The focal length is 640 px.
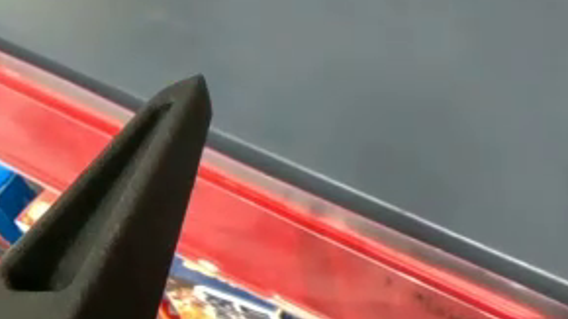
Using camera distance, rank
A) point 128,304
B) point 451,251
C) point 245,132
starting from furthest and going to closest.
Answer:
point 245,132, point 451,251, point 128,304

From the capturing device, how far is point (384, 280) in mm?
192

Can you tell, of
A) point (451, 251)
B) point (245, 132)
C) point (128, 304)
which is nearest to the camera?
point (128, 304)

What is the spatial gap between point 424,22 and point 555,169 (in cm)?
7.9

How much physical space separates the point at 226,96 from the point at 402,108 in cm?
6.2

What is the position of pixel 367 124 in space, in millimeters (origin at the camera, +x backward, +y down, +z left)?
(-219, -12, -29)

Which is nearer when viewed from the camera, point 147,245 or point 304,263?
point 147,245

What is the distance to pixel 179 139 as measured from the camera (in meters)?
0.113

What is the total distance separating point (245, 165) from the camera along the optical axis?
0.206 m

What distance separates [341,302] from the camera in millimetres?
210

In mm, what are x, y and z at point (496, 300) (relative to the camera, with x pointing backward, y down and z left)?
(-175, 40, -60)

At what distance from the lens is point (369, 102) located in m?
0.223

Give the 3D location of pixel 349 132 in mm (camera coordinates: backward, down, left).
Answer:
(-217, -9, -23)

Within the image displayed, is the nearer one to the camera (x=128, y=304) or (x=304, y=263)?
(x=128, y=304)

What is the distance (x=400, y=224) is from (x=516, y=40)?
0.090 metres

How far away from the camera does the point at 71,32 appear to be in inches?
10.30

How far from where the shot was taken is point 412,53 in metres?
0.233

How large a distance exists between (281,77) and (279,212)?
5.3 centimetres

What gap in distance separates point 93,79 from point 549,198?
0.540 ft

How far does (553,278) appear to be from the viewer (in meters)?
0.177

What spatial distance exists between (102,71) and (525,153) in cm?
15.4

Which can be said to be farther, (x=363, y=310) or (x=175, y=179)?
(x=363, y=310)

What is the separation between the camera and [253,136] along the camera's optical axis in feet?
0.729
